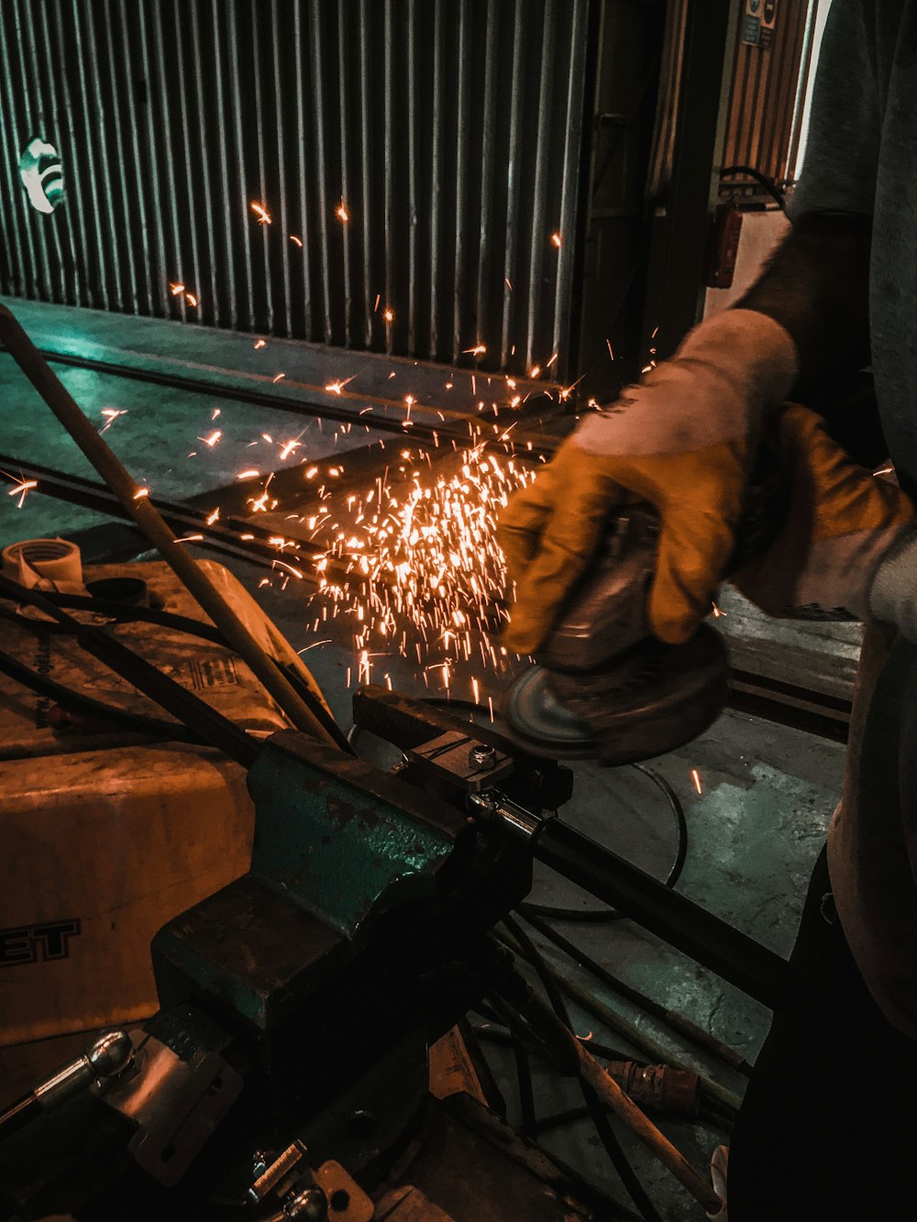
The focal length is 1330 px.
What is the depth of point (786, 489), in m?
0.713
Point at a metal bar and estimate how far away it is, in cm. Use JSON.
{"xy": [669, 917], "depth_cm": 65.8}
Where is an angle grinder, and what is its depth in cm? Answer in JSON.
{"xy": [622, 650], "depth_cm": 69.5}
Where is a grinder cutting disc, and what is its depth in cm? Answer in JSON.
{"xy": [623, 703], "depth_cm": 70.2}
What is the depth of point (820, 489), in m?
0.695
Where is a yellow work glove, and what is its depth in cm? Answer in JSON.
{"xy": [659, 468], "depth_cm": 69.7}
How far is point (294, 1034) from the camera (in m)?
0.621
